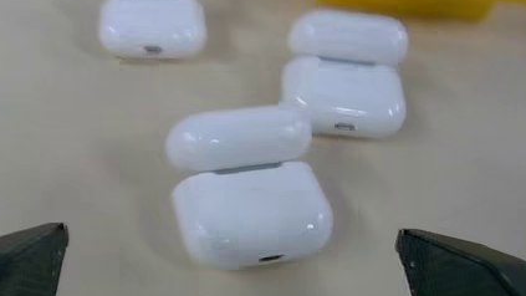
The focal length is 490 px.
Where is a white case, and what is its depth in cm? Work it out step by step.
Location: (355, 113)
Opposite edges: (282, 92), (404, 102)
Size in pixels = √((404 - 282)² + (102 - 92)²) = 122 px
Physical size ≈ 5.1 cm
Distance from the camera = focal length × physical size / size in pixels = 490 × 5.1 / 122 = 20.5 cm
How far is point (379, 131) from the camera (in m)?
0.20
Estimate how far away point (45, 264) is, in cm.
8.9
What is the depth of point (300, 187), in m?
0.18
